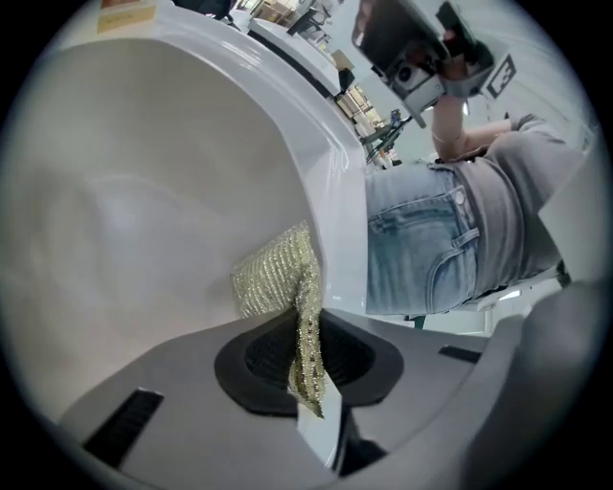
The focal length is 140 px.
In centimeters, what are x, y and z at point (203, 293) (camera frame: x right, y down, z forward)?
(-10.1, 5.3, 12.2)

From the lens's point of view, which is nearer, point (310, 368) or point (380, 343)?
point (380, 343)

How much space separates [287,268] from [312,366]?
80 mm

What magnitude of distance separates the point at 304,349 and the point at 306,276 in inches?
2.22

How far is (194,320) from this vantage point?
0.109m

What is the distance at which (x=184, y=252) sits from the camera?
0.116 metres

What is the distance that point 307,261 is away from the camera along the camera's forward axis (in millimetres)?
117

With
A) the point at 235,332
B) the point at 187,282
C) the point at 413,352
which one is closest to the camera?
the point at 413,352

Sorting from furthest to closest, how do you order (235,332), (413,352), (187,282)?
(187,282) > (235,332) > (413,352)

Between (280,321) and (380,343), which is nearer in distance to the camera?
(380,343)

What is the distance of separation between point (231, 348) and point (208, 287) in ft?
0.315

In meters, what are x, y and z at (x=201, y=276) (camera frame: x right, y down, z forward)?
(-0.103, 0.035, 0.124)

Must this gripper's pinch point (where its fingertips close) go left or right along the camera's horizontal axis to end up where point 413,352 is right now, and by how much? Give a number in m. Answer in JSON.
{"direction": "right", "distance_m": 0.040}

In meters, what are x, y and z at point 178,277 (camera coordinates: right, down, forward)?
(-0.120, 0.034, 0.109)

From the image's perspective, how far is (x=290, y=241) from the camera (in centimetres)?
12.4

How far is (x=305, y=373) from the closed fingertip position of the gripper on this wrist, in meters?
0.052

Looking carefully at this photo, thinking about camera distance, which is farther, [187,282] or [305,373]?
[187,282]

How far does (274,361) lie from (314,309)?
0.148 feet

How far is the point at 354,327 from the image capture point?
0.073 metres

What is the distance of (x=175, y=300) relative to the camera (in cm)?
10.2

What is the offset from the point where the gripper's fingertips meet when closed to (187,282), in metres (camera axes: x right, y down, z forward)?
(-0.121, -0.013, 0.004)

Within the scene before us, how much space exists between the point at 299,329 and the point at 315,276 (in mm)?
43

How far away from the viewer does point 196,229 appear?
12.7cm

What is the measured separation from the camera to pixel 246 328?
7.3 cm

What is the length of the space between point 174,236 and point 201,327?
9.2 cm

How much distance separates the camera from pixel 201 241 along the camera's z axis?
0.423 feet
